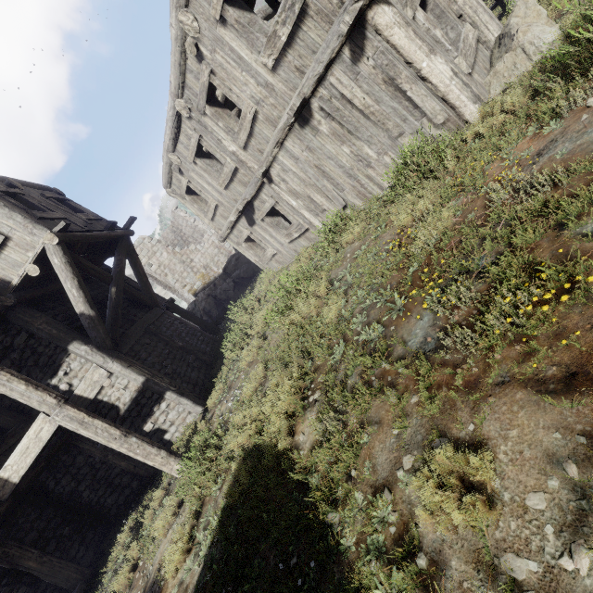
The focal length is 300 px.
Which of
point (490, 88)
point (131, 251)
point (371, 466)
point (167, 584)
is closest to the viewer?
point (371, 466)

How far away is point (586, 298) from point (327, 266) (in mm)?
5001

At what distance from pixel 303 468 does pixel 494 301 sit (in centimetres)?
264

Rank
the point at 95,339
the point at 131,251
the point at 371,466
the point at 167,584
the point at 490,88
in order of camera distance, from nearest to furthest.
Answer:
the point at 371,466
the point at 167,584
the point at 490,88
the point at 95,339
the point at 131,251

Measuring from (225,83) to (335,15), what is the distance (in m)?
2.94

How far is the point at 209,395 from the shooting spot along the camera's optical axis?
8945 millimetres

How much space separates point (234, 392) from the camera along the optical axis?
7.23 meters

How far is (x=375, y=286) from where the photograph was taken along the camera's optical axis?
4.50 metres

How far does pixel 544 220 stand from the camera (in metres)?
2.62

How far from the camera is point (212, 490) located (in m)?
4.96

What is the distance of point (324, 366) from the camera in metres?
4.45

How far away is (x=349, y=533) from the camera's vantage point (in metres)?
2.39

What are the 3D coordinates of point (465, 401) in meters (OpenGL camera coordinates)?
(1.32, -0.82, -2.31)

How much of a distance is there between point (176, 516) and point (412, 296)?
19.7 ft

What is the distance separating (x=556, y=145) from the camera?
3.16 metres

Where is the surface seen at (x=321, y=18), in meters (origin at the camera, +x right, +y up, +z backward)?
(0.42, 4.56, -4.85)

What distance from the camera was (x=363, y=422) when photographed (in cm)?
308

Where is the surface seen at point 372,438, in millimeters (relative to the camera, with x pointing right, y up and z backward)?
(736, -1370, -2855)

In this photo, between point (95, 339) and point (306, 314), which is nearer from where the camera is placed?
point (306, 314)

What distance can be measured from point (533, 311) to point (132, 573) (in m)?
8.00

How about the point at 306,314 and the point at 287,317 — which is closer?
the point at 306,314

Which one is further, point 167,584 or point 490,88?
point 490,88

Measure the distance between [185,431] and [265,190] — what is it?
24.9ft
